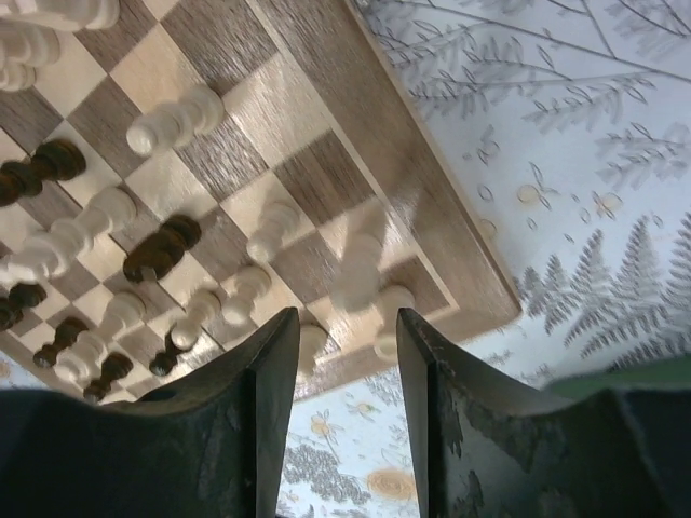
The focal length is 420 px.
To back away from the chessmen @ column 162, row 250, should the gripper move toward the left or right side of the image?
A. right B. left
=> A
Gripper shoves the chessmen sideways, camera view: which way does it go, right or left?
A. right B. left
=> B
